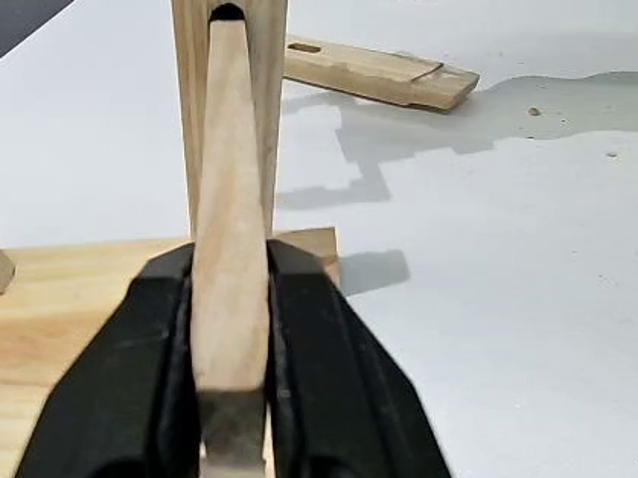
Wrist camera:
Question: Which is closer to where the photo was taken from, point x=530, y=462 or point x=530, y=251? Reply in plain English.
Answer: Of point x=530, y=462 and point x=530, y=251, nearest the camera position is point x=530, y=462.

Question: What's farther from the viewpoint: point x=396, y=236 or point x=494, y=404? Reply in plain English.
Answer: For point x=396, y=236 versus point x=494, y=404, the deeper object is point x=396, y=236.

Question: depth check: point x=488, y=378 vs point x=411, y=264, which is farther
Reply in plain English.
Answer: For point x=488, y=378 versus point x=411, y=264, the deeper object is point x=411, y=264.

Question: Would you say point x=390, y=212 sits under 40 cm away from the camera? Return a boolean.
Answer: true

